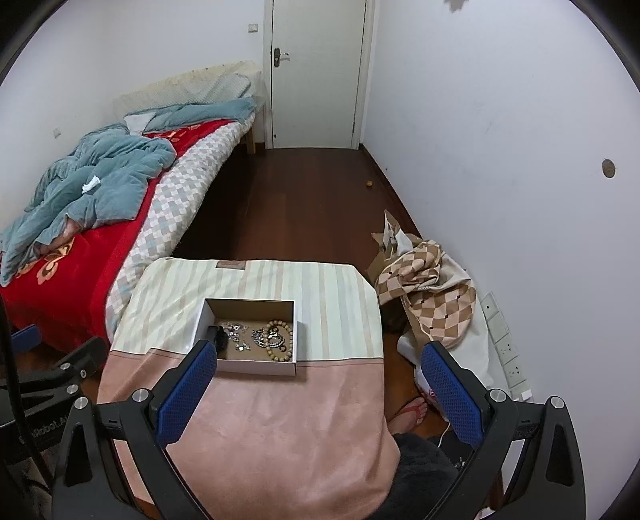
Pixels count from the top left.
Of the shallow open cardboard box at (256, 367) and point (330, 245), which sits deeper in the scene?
Point (330, 245).

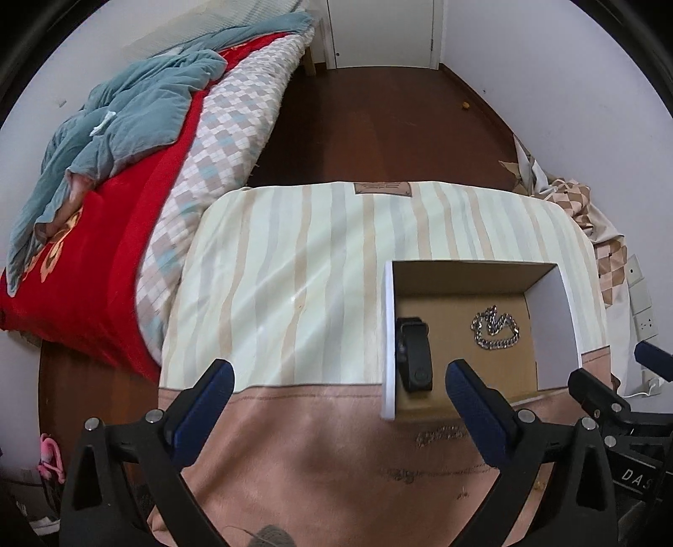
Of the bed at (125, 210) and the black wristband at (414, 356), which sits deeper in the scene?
The bed.

